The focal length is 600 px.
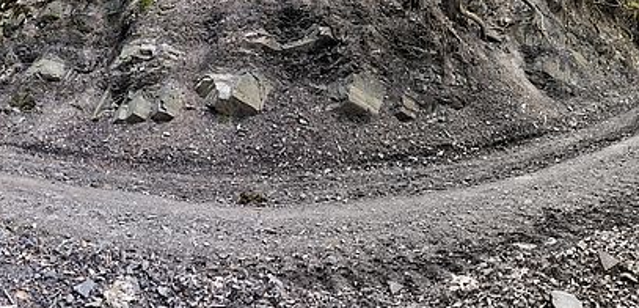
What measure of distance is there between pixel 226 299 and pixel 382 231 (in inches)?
60.9

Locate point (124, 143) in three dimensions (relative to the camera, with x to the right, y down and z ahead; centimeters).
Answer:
(-229, -11, 681)

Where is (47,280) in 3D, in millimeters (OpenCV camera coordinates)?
(-1736, 807, 3716)

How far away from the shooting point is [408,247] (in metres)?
4.64

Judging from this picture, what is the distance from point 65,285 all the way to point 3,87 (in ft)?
17.2

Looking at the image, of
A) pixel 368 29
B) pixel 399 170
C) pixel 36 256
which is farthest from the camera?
pixel 368 29

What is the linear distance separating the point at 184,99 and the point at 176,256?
3.39 metres

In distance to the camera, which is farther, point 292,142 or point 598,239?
point 292,142

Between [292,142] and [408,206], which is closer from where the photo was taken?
[408,206]

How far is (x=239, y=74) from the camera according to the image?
7.54 metres

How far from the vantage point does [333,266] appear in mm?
4309

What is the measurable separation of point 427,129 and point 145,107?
3450mm

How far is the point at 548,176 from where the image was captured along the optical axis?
21.1 feet

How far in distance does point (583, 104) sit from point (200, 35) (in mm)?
5779

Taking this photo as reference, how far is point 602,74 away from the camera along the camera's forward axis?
37.1 ft

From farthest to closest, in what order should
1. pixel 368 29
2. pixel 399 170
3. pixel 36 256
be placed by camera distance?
pixel 368 29 > pixel 399 170 > pixel 36 256

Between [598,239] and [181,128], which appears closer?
[598,239]

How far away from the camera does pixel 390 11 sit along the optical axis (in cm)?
852

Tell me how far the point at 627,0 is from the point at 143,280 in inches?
1180

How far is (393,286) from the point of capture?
4.12m

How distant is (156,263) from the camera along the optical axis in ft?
13.4

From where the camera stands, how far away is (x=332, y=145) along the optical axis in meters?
7.09

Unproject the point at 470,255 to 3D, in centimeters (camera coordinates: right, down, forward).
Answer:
(101, 69, 454)
